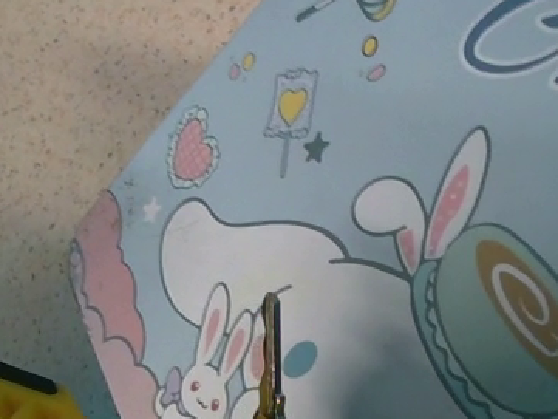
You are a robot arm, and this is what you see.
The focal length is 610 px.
**Question:** the key at 271,367 further from lens than point 146,269
Answer yes or no.
**Answer:** no

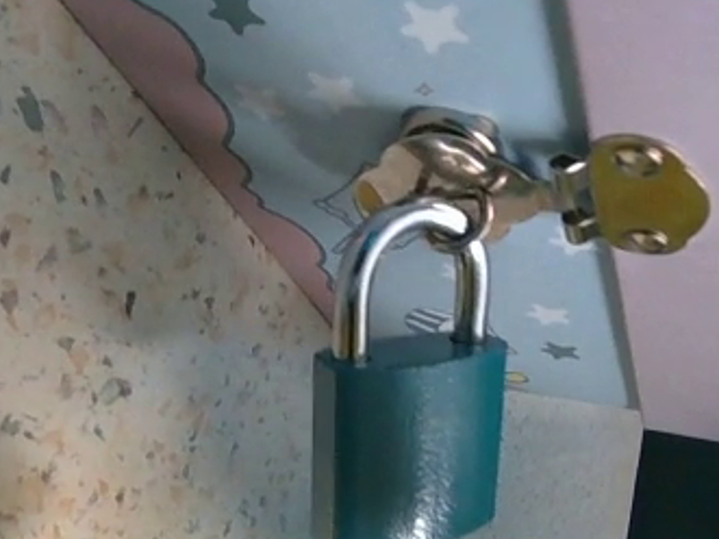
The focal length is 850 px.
**Question:** point 526,205 further from lens than point 207,416
Answer yes or no.
**Answer:** no

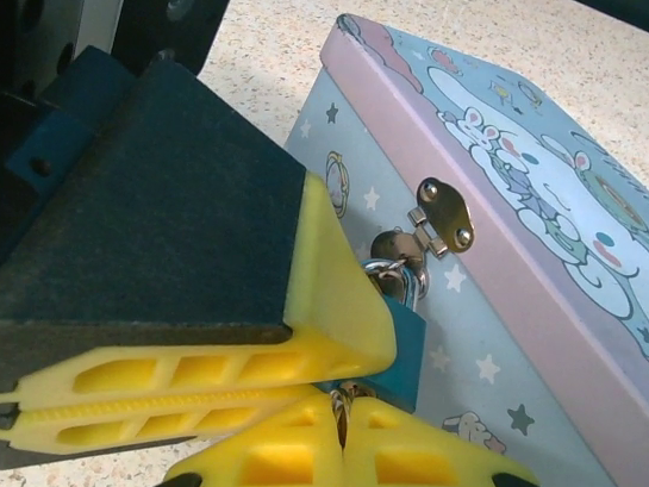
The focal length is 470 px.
**Question:** point 460,394 further from lens than the key at 338,401
Answer yes or no.
**Answer:** yes

